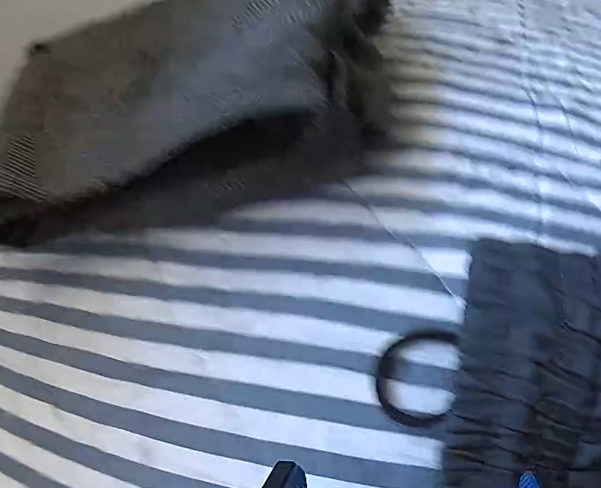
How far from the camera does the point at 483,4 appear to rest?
1.369 feet

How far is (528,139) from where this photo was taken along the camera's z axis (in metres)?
0.276

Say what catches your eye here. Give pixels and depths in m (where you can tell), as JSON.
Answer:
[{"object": "folded grey garment", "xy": [173, 90]}, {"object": "bed", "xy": [113, 378], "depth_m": 0.219}]

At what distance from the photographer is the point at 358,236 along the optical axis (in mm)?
243

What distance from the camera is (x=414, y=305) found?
0.212m

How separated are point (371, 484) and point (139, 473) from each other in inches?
4.26

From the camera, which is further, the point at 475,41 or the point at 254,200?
the point at 475,41

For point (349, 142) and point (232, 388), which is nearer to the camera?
point (232, 388)

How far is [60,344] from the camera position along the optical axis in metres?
0.240

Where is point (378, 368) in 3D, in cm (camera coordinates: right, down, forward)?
(3.4, 5.6, 19.5)

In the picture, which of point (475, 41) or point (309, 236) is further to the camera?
point (475, 41)

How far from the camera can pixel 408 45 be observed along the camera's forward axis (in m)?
0.368

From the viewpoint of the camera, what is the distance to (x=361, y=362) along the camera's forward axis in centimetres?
19.8

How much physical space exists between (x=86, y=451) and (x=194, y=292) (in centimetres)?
10.1

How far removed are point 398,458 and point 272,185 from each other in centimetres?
16.9

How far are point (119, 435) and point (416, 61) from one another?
33.8 centimetres

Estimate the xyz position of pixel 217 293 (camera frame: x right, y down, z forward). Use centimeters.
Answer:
(-4.4, 2.4, 23.5)

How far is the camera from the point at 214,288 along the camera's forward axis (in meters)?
0.237
